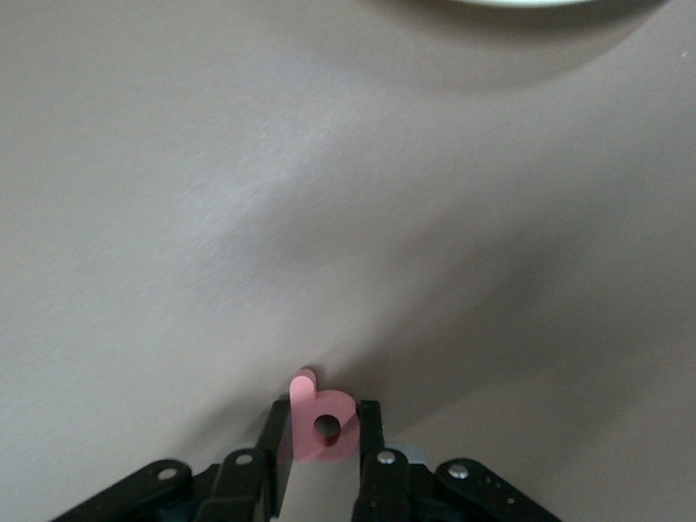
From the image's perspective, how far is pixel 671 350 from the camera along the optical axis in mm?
159

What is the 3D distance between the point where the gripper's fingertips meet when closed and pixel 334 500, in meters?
0.03

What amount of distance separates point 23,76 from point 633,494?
278 mm

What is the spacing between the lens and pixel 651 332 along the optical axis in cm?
15.8

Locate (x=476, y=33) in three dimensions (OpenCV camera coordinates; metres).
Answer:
(0.045, -0.083, 0.148)

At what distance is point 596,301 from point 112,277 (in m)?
0.18

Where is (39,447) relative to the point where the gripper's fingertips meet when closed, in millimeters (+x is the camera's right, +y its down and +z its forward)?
(-112, 9, 0)

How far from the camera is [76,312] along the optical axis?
15.9 centimetres

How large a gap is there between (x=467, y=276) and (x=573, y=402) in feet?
0.21

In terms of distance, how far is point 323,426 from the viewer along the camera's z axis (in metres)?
0.16

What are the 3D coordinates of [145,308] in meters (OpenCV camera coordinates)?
(-0.078, 0.016, 0.159)

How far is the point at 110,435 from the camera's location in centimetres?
16.4

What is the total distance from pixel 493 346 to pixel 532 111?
0.286 feet

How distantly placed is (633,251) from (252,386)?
152 millimetres

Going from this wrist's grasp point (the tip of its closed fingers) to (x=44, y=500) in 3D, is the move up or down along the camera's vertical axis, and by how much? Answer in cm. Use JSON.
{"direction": "down", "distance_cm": 3.1}

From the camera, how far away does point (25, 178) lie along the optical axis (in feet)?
0.51

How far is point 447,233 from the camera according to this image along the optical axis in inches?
6.11

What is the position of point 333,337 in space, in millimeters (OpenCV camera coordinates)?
(-7, 27, 159)

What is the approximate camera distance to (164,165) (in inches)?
6.04

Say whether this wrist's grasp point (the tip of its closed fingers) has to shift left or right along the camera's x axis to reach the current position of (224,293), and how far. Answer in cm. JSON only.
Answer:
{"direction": "left", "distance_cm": 3.7}

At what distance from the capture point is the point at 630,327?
15.8 cm

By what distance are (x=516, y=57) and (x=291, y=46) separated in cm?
8.0
